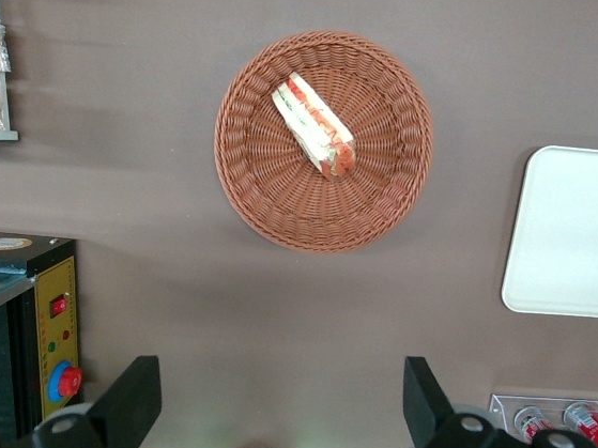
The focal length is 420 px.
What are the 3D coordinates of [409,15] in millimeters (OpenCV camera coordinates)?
(153, -289, 569)

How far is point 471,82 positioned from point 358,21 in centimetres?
18.2

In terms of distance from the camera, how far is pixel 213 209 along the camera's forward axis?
24.93 inches

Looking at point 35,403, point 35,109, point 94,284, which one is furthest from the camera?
point 94,284

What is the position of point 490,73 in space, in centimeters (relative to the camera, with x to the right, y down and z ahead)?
(27.4, -21.6, 58.3)

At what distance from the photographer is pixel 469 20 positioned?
56.9 cm

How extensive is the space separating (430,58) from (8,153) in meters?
0.62

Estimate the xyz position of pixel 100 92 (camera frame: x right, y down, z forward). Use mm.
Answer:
(-282, -186, 601)

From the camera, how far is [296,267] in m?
0.65

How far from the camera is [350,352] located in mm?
681

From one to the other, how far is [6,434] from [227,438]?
32.0 cm

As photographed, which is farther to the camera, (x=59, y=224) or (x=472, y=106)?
(x=59, y=224)

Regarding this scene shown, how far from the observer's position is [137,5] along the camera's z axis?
57.5 cm

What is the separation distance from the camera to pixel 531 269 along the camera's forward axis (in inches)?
25.32

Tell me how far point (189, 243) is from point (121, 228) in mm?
105

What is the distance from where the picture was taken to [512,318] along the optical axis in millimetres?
662

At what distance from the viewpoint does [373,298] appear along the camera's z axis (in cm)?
66.0

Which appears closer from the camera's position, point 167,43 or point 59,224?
point 167,43

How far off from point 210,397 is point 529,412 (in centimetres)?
54.0

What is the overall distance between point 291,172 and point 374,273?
20.5 centimetres

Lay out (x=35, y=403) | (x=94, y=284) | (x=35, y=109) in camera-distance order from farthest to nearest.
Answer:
(x=94, y=284) > (x=35, y=109) > (x=35, y=403)

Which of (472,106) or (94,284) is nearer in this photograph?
(472,106)

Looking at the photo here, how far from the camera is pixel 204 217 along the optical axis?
0.64 m
